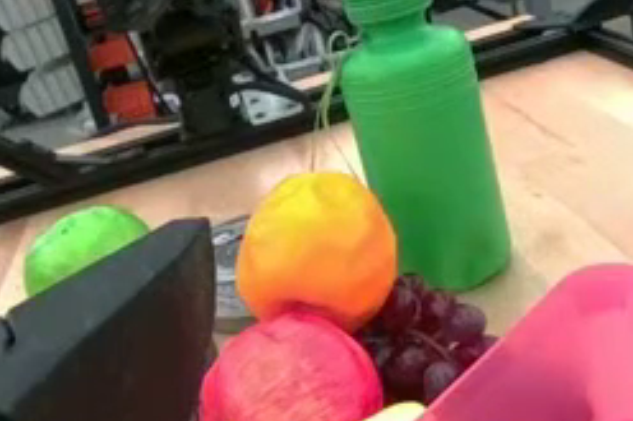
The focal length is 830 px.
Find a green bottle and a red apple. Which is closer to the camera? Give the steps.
Green bottle: pixel (409, 80), depth ≈ 41.1 cm
Red apple: pixel (289, 386), depth ≈ 30.4 cm
Comparison: 30.4 < 41.1
Closer to the camera: red apple
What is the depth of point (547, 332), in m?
0.297
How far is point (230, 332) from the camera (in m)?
0.466
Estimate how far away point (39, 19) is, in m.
2.752
